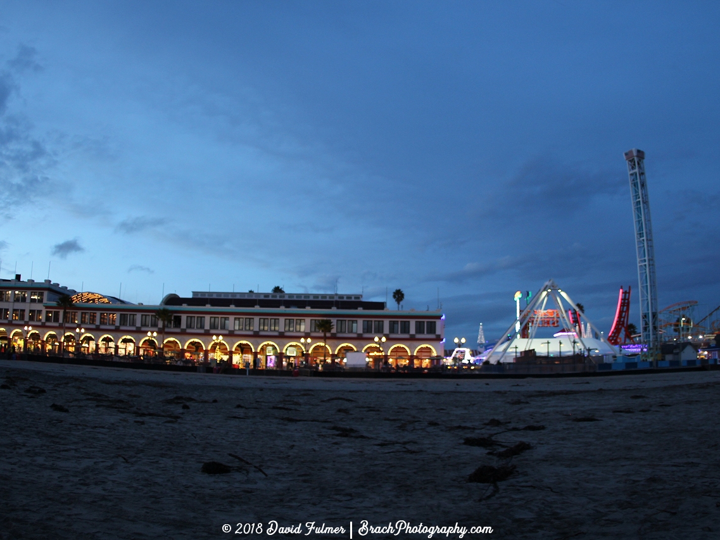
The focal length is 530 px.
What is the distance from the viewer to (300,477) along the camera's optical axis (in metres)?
7.78

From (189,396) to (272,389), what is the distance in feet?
27.1

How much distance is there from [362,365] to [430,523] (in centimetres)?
5772

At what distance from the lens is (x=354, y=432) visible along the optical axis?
12.3 metres

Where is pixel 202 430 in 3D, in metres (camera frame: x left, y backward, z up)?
(3.41, -11.59, -3.50)

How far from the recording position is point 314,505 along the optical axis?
6336mm

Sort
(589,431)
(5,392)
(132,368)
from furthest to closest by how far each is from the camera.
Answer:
(132,368)
(5,392)
(589,431)

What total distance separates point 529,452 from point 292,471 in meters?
4.25

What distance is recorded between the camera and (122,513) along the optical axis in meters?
5.60

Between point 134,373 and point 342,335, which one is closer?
point 134,373

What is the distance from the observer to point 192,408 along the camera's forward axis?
16.0 meters

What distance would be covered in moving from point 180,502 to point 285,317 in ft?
242

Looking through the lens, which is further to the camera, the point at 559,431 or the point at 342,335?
the point at 342,335

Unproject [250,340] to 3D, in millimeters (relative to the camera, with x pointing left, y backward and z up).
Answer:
(16219, -79129, -10575)

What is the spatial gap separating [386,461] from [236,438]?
3571 mm

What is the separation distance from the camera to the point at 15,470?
267 inches

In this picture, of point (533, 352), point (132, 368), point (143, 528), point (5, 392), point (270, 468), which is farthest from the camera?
point (533, 352)

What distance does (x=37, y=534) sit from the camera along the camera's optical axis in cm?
472

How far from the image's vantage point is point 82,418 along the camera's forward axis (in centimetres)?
1147

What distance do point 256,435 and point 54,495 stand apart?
584 cm

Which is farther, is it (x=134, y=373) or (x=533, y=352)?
(x=533, y=352)

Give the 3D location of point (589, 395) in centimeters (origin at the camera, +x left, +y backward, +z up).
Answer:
(-946, -2204, -518)

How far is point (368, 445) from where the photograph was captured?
1071 cm
